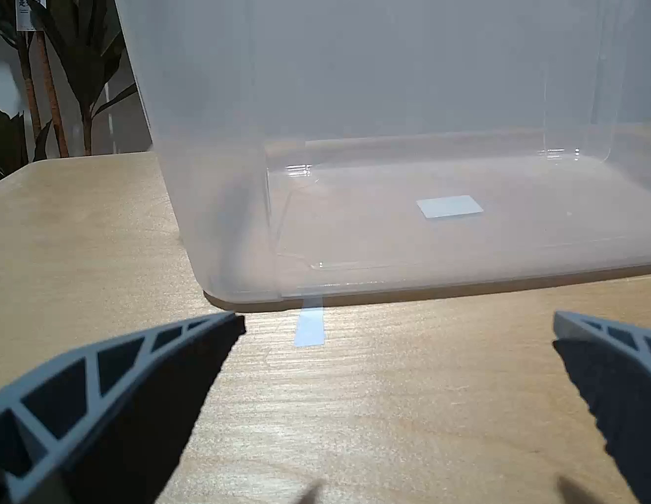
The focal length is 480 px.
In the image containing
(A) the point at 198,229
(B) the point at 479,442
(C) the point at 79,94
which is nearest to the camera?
(B) the point at 479,442

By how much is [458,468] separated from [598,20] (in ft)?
0.636

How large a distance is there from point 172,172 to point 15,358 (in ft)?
0.415

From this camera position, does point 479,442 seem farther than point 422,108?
No

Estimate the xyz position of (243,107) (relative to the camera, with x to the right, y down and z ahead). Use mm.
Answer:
(-38, -63, 211)

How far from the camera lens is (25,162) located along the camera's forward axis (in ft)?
3.784

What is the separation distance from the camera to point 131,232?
1.224 feet

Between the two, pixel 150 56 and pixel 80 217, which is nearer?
pixel 150 56

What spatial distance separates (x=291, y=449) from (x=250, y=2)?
0.174 metres

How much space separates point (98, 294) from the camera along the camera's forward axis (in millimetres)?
300

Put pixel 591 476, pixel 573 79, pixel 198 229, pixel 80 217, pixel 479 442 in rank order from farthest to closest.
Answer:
pixel 80 217
pixel 198 229
pixel 573 79
pixel 479 442
pixel 591 476

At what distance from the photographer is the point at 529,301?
247mm

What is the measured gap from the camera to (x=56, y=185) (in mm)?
495

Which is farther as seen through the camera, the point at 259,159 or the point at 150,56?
the point at 259,159

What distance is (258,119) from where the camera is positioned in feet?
0.699

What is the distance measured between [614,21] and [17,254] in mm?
409

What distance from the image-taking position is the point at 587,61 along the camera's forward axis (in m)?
0.192

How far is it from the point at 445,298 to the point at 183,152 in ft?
0.502

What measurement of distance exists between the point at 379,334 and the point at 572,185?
12.5 cm

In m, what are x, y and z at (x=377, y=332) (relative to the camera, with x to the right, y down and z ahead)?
(0.025, 0.040, 0.241)

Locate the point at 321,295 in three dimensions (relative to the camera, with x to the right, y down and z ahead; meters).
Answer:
(-0.003, 0.025, 0.270)

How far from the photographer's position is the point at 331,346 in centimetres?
23.5

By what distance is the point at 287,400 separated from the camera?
20.9 centimetres
